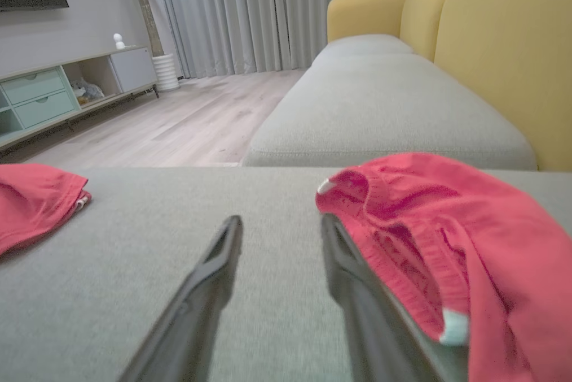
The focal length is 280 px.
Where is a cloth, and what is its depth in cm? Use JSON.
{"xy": [471, 254], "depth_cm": 15.3}
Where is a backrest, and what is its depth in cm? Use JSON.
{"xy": [537, 46], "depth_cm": 52.1}
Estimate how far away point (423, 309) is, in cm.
17.4
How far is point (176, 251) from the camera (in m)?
0.262
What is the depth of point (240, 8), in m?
3.248
